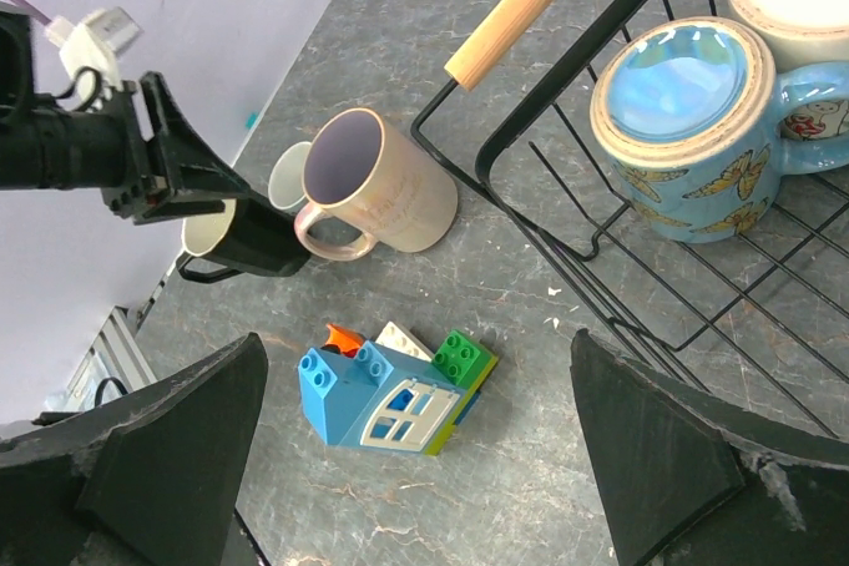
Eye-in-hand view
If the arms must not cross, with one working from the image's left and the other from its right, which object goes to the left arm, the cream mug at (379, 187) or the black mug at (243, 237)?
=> the black mug
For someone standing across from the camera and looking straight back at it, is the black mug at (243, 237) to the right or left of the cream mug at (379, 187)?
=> right
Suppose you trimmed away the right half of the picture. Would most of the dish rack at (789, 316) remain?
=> no
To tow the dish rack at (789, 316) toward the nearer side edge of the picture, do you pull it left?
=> no
